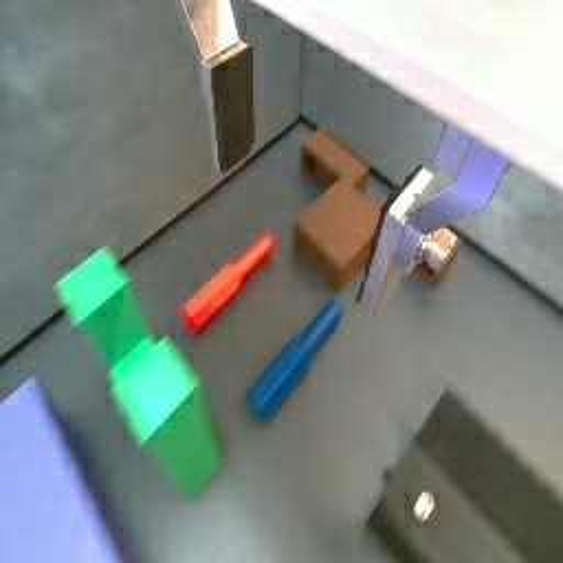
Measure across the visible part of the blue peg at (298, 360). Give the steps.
Real size ≈ 2.1 cm
Opposite edges: (284, 349), (306, 367)
Size in pixels = √((306 − 284)² + (367 − 349)²) = 28 px
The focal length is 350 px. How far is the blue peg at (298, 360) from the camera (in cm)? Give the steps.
Distance = focal length × real size / size in pixels = 350 × 2.1 / 28 = 26.2 cm
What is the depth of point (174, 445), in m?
0.187
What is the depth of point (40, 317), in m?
0.300
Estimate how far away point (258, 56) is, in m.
0.390
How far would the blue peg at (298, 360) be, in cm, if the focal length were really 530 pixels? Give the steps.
Distance = focal length × real size / size in pixels = 530 × 2.1 / 28 = 39.8 cm
